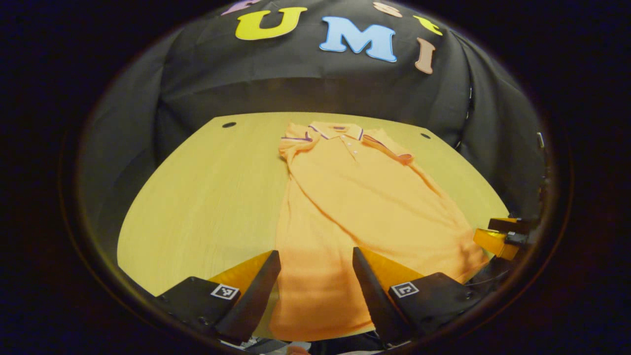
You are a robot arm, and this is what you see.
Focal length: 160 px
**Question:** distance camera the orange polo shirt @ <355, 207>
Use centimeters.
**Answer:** approximately 25.3 cm

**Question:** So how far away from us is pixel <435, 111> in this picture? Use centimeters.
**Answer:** approximately 52.6 cm

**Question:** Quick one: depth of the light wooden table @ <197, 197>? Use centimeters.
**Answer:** approximately 24.4 cm

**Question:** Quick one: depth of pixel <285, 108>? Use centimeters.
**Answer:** approximately 61.1 cm

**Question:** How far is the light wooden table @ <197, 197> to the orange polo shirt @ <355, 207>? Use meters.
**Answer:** approximately 0.297 m

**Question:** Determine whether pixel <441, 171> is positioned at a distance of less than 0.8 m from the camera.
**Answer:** yes

